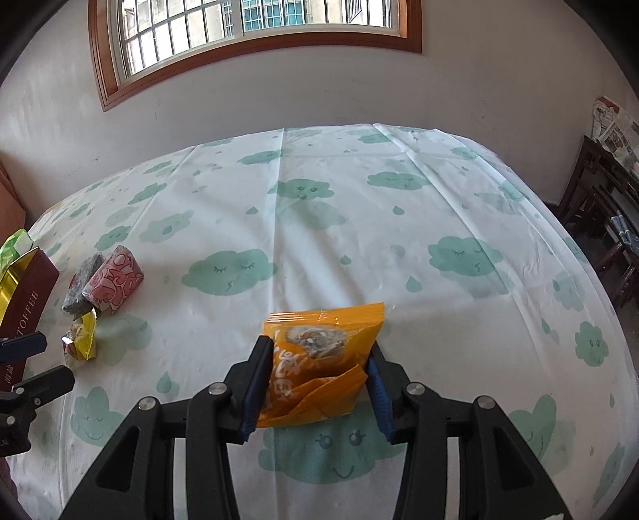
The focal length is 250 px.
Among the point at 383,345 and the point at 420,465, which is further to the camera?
the point at 383,345

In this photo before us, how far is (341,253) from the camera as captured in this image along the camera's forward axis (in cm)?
17.6

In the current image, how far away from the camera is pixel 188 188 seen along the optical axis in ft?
0.883

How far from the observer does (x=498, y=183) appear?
0.833 feet

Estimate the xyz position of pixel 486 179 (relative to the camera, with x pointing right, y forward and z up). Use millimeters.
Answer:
(239, 260, 135)

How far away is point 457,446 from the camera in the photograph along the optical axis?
86 millimetres

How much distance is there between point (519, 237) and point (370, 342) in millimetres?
211

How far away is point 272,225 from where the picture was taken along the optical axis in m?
0.202

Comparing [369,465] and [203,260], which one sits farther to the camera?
[203,260]

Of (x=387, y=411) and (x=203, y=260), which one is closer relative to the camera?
(x=387, y=411)

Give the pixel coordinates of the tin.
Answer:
(28, 296)

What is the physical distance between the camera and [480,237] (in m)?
0.182

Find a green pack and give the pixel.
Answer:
[16,244]

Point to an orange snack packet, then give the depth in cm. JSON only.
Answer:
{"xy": [324, 344], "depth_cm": 9.7}

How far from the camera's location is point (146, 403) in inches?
2.40

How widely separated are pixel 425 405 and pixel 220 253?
173 millimetres

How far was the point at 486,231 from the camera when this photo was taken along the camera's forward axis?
0.186m

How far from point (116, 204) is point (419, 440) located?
0.441 metres

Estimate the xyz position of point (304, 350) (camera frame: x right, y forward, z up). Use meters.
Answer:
(-0.004, 0.096, -0.030)

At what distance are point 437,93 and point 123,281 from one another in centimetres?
126.5
